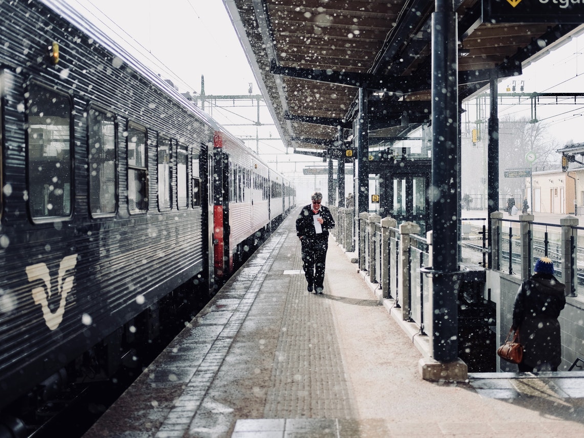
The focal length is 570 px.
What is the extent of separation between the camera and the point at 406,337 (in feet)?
19.8

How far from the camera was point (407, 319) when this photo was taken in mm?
6472

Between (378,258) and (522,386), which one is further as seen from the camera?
(378,258)

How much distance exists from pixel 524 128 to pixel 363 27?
230 ft

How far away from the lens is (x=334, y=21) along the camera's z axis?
29.5ft

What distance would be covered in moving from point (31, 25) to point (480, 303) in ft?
37.8

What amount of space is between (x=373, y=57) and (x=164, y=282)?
642cm

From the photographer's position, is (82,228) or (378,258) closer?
(82,228)

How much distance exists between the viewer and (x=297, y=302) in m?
8.12

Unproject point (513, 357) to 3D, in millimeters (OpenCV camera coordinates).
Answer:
(1937, 1210, 4944)

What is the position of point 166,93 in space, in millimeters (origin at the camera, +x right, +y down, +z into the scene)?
(-1536, -1544, 7031)

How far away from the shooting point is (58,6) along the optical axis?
13.4ft

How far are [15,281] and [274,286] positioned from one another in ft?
20.7

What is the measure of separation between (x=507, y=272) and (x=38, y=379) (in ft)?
30.4

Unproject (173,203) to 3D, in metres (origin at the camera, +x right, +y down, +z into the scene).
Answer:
(-1.54, -0.20, 7.45)

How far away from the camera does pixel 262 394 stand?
171 inches

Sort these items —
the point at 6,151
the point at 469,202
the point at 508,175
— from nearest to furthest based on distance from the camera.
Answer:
the point at 6,151, the point at 508,175, the point at 469,202

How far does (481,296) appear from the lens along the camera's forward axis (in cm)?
1279

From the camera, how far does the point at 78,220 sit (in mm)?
4439

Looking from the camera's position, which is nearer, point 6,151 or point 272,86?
point 6,151

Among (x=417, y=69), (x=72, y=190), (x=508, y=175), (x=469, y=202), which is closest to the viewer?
(x=72, y=190)

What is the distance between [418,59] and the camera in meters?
11.5

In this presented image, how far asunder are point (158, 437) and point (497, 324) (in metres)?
9.36
